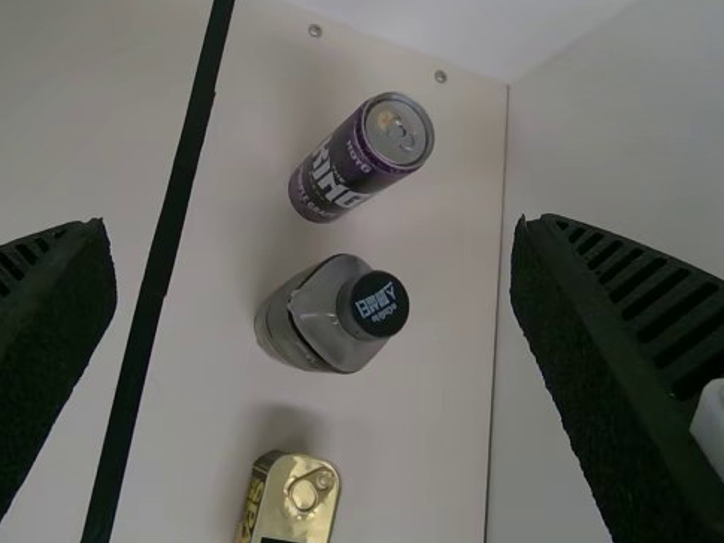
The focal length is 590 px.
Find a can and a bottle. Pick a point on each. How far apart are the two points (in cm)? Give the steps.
Can: pixel (381, 143), depth ≈ 38.1 cm
Bottle: pixel (329, 319), depth ≈ 35.0 cm
Offset across the image ≈ 11.2 cm
Depth offset = 38.1 − 35.0 = 3.1 cm
Straight-line distance = √(offset across the image² + depth offset²) = √(11.2² + 3.1²) = 11.6 cm
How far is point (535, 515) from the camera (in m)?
0.457
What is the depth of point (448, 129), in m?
0.596
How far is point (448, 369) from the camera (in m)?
0.525
